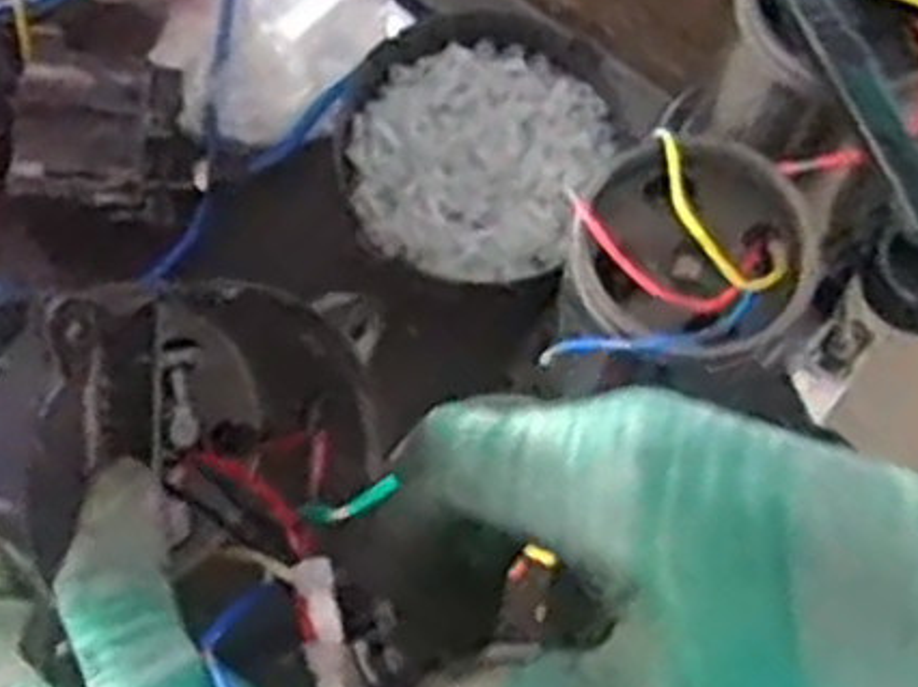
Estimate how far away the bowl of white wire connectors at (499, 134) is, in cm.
75.4
